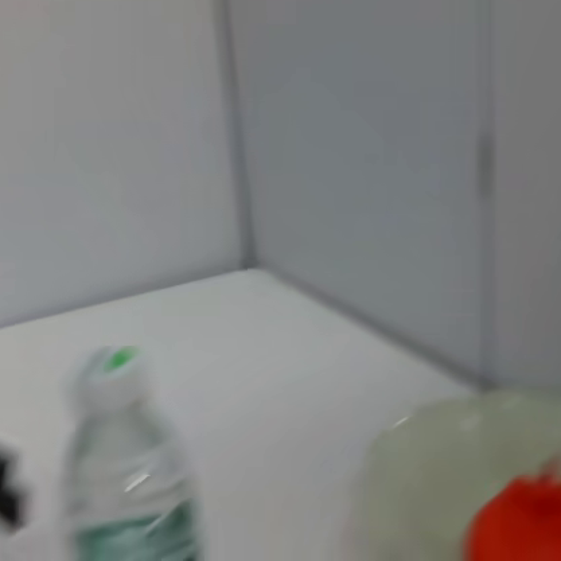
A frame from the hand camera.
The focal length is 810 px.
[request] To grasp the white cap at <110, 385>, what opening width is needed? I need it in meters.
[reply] 0.029 m
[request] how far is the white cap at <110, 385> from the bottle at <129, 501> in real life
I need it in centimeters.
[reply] 5.8 cm
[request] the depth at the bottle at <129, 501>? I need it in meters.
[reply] 0.359 m
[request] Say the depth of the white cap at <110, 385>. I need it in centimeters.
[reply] 33.9 cm
